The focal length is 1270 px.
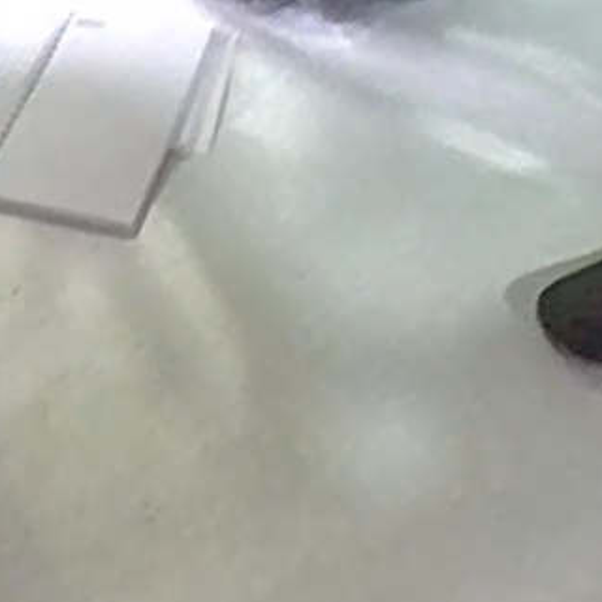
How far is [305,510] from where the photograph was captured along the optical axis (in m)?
0.452

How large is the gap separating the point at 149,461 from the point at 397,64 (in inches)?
9.25

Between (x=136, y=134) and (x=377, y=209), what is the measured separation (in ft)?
0.372

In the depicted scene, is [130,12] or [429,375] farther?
[130,12]

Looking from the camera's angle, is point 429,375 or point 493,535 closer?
point 493,535

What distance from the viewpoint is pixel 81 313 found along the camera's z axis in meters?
0.504

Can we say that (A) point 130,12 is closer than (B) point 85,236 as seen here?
No

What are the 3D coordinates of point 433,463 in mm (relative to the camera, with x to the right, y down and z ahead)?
(46, 57, 462)

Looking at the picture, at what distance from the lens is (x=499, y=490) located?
1.491 ft

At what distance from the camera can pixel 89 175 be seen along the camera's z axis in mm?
548

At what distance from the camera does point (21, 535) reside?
439mm

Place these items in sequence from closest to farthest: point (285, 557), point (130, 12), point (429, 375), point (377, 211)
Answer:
point (285, 557) < point (429, 375) < point (377, 211) < point (130, 12)

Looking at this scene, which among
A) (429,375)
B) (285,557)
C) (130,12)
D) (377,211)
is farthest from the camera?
(130,12)

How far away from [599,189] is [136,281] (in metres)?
0.203

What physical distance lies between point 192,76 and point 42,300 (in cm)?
13.7

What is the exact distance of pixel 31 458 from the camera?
46.2 centimetres

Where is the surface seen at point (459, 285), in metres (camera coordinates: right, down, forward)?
(0.064, -0.007, 0.521)

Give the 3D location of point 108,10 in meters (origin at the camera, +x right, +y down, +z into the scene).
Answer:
(-0.095, -0.143, 0.609)

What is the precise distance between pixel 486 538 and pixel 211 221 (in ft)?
0.595

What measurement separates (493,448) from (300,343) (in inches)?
3.33

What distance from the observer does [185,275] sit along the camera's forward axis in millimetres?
523

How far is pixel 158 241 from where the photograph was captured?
1.735 ft

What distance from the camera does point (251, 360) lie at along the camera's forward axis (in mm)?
491
